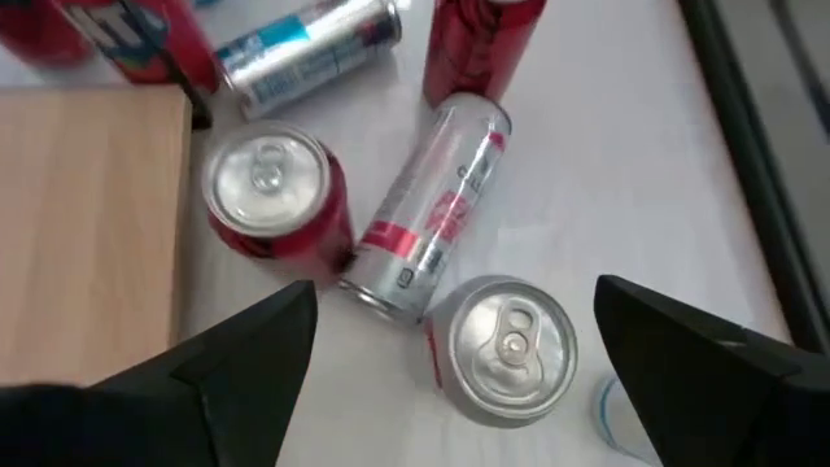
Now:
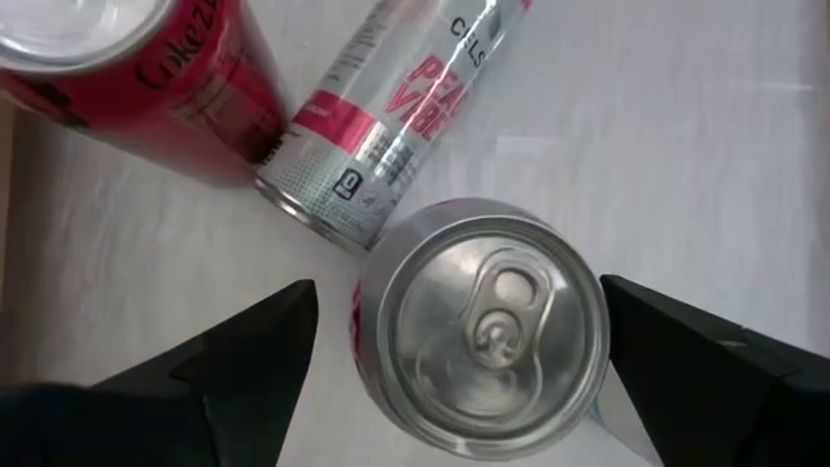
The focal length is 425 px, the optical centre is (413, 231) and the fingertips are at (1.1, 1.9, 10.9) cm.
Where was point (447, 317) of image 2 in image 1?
[485, 338]
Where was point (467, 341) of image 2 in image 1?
[498, 351]
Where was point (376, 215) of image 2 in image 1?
[424, 297]
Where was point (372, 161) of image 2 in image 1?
[418, 261]
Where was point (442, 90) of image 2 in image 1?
[458, 210]
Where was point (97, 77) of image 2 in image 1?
[295, 235]
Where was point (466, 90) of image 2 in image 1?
[472, 207]
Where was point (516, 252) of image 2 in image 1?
[518, 300]
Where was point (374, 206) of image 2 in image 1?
[422, 291]
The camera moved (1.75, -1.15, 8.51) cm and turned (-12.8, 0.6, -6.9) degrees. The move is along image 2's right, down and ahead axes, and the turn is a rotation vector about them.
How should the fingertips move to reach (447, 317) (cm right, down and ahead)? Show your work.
Match in image 1: (485, 338)
Lens distortion: small
Corrected for the turn = (485, 338) rotated by (12.8, -0.6, 6.9) degrees = (471, 248)
Shift in y = 248 − 317 = -69 px
Pixels from centre = 248 − 231 = 17 px
Depth = (focal length × move down − pixels from centre × move ahead) ÷ shift = (425 × (-1.15) − 17 × 8.51) ÷ (-69) = (-488.75 − 144.67) ÷ (-69) = -633.42 ÷ (-69) = 9.2 cm
Right of the camera = (x − centre x) × depth ÷ focal length = (447 − 413) × 9.2 ÷ 425 = 0.7 cm
Down from the camera = (y − centre y) × depth ÷ focal length = (317 − 231) × 9.2 ÷ 425 = 1.9 cm
Offset = (right, down, depth) − fingertips = (0.7, 1.9, 9.2) − (1.1, 1.9, 10.9) = (-0.4, 0.0, -1.7) cm
Is that point where the fingertips would close? yes
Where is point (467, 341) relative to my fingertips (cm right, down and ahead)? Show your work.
Match in image 1: (498, 351)
Lens distortion: small
Corrected for the turn = (498, 351) rotated by (12.8, -0.6, 6.9) degrees = (481, 262)
Shift in y = 262 − 341 = -79 px
Pixels from centre = 262 − 231 = 31 px
Depth = (focal length × move down − pixels from centre × move ahead) ÷ shift = (425 × (-1.15) − 31 × 8.51) ÷ (-79) = (-488.75 − 263.81) ÷ (-79) = -752.56 ÷ (-79) = 9.5 cm
Right of the camera = (x − centre x) × depth ÷ focal length = (467 − 413) × 9.5 ÷ 425 = 1.2 cm
Down from the camera = (y − centre y) × depth ÷ focal length = (341 − 231) × 9.5 ÷ 425 = 2.5 cm
Offset = (right, down, depth) − fingertips = (1.2, 2.5, 9.5) − (1.1, 1.9, 10.9) = (0.1, 0.6, -1.4) cm
Is that point where the fingertips would close? yes
